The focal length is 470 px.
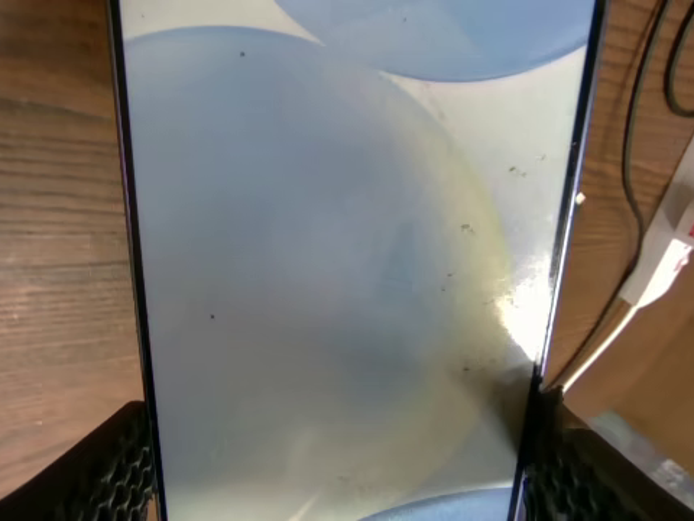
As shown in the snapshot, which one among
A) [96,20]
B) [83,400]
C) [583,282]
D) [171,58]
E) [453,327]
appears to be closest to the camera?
[171,58]

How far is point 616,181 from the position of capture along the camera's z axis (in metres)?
0.376

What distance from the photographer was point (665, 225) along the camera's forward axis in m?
0.447

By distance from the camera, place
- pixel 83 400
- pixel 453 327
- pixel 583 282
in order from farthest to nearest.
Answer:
1. pixel 583 282
2. pixel 83 400
3. pixel 453 327

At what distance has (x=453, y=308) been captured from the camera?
0.084 m

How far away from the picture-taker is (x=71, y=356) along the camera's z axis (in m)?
0.199

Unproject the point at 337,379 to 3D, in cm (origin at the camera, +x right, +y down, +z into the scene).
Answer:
(-0.2, 2.2, 8.7)

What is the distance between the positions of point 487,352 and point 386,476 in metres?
0.033

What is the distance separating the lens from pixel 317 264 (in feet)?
0.259

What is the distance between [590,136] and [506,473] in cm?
28.9

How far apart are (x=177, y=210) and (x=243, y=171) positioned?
0.012 meters

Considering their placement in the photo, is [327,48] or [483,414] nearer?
[327,48]

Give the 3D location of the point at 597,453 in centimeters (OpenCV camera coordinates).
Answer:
(3.8, 2.9, 7.3)

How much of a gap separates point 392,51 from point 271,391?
6.1 centimetres

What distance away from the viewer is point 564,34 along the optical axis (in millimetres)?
72

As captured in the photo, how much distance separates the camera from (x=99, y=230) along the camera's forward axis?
0.176m

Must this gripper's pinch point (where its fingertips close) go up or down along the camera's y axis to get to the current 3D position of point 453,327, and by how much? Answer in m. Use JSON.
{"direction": "up", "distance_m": 0.022}

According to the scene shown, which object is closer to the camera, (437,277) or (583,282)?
(437,277)

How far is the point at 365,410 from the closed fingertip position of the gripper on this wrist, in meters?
0.012

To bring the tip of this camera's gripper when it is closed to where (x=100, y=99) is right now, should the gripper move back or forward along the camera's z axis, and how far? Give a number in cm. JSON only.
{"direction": "forward", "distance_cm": 5.7}

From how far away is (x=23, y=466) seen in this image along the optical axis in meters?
0.218

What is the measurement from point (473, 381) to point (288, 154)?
0.175ft

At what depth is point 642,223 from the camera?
0.439 meters

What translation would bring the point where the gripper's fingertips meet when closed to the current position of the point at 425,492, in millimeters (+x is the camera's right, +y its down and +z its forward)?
(22, 14, 2)

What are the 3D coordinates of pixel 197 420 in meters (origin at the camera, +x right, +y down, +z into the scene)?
(-0.028, 0.029, 0.085)

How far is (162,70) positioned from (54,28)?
0.338 feet

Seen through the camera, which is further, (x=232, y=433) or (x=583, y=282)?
(x=583, y=282)
